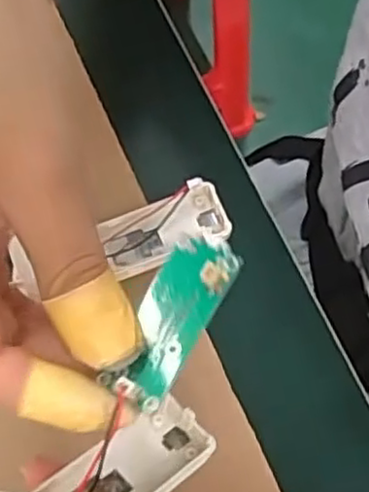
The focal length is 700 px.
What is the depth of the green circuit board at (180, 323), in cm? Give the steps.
Endpoints: (220, 238), (127, 398)
Physical span ≈ 4.9 cm
Span in the image = √((220 - 127)² + (398 - 238)²) = 185 px
Distance from the camera = focal length × physical span / span in the image = 700 × 4.9 / 185 = 18.5 cm
